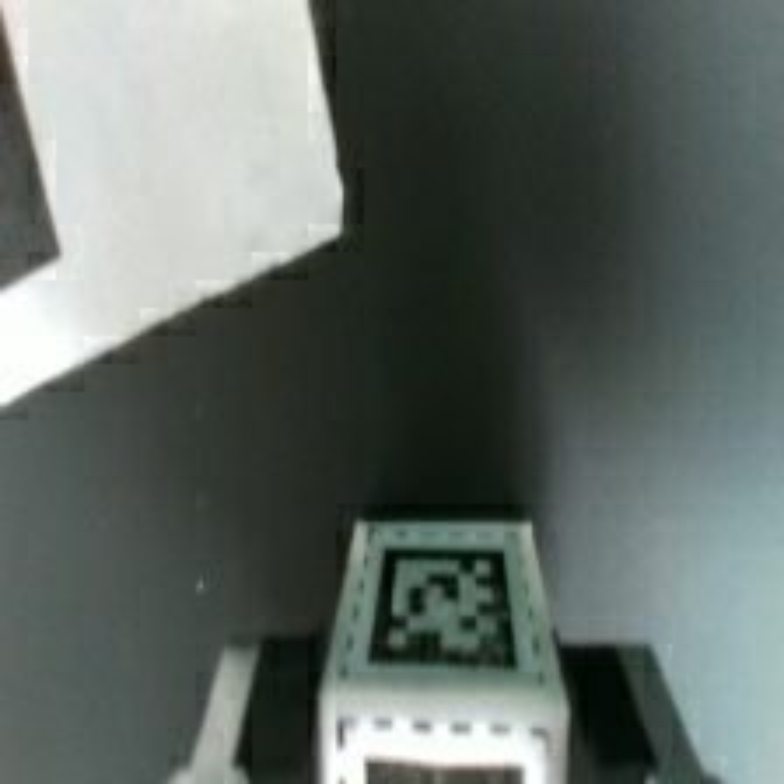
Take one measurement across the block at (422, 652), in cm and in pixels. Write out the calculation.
Actual span ≈ 2.8 cm
Edges: (330, 652), (554, 652)
Apparent span = 554 − 330 = 224 px
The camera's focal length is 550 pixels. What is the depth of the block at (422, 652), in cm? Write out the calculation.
Depth = focal length × actual span / apparent span = 550 × 2.8 / 224 = 6.9 cm
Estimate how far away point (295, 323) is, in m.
0.095
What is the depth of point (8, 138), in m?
0.095
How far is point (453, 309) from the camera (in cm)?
9.2
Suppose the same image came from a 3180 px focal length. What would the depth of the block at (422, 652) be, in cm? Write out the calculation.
Depth = focal length × actual span / apparent span = 3180 × 2.8 / 224 = 39.8 cm
